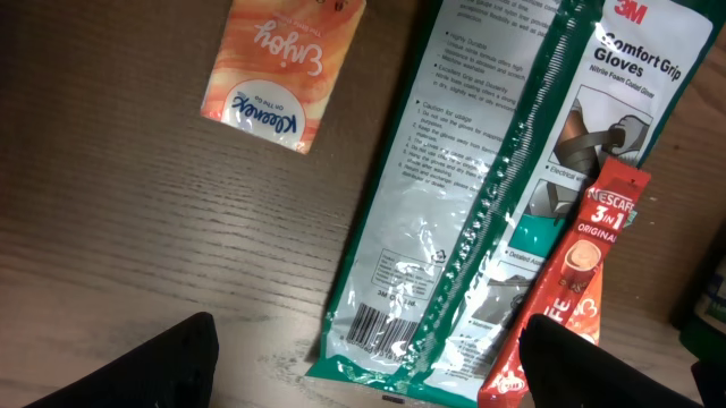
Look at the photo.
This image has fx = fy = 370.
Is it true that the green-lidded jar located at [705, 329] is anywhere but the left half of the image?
Yes
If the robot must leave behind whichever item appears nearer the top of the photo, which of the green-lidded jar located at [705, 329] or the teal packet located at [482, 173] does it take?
The green-lidded jar
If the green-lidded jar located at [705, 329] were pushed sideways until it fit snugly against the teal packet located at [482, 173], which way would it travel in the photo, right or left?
Left
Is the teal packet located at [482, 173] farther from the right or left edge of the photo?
Left
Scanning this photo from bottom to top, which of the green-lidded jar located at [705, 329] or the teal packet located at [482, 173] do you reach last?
The teal packet
